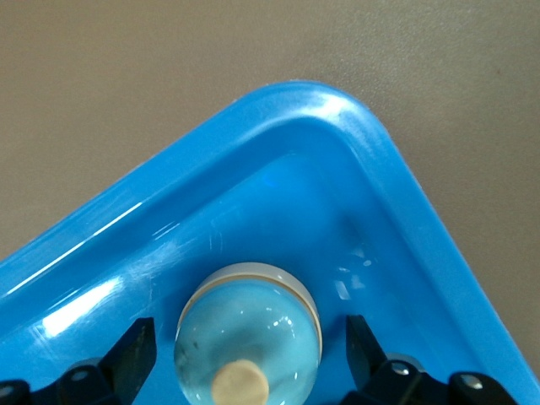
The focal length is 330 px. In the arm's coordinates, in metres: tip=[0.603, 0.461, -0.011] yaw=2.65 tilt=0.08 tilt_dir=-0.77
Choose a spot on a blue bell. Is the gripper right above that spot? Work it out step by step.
Blue bell: at (249, 337)
Going straight down, the gripper lands at: (250, 322)
Error right in the picture ~ 0.006 m
Error up in the picture ~ 0.014 m (as if seen from straight overhead; perspective puts the point's pixel below the landing spot)
Picture right, in the arm's axes = (cos(yaw), sin(yaw)) = (cos(2.65), sin(2.65)) = (-0.882, 0.472)
Picture up, in the arm's axes = (-sin(yaw), cos(yaw)) = (-0.472, -0.882)
Move = error right * picture right + error up * picture up = 0.006 * (-0.882, 0.472) + 0.014 * (-0.472, -0.882) = (-0.012, -0.010) m
New position = tip + move = (0.603, 0.461) + (-0.012, -0.010) = (0.591, 0.451) m
Length of the move = sqrt((-0.012)**2 + (-0.010)**2) = 0.016 m
Lined up (within 0.02 m)? 0.016 < 0.02, so yes
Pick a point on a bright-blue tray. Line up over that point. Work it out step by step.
Bright-blue tray: at (337, 114)
Going straight down, the gripper lands at: (250, 322)
Error right in the picture ~ 0.038 m
Error up in the picture ~ 0.095 m
Picture right, in the arm's axes = (cos(yaw), sin(yaw)) = (cos(2.65), sin(2.65)) = (-0.882, 0.472)
Picture up, in the arm's axes = (-sin(yaw), cos(yaw)) = (-0.472, -0.882)
Move = error right * picture right + error up * picture up = 0.038 * (-0.882, 0.472) + 0.095 * (-0.472, -0.882) = (-0.078, -0.066) m
New position = tip + move = (0.603, 0.461) + (-0.078, -0.066) = (0.525, 0.395) m
Length of the move = sqrt((-0.078)**2 + (-0.066)**2) = 0.102 m
Lined up before moving (within 0.02 m)? 0.102 >= 0.02, so no
